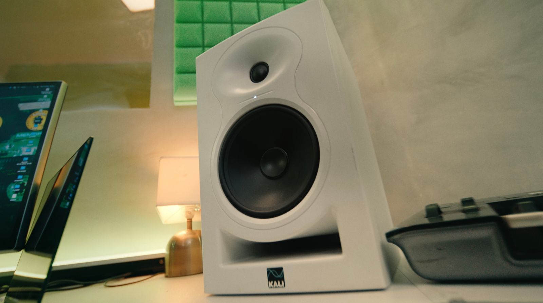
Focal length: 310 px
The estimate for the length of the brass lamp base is 4.7 inches.
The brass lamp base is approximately 3.0 inches in width.
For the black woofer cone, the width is 6.3 inches.
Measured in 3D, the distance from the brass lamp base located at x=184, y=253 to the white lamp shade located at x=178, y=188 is 5.5 inches.
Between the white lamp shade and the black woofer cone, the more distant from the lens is the white lamp shade.
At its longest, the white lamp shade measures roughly 5.8 inches.
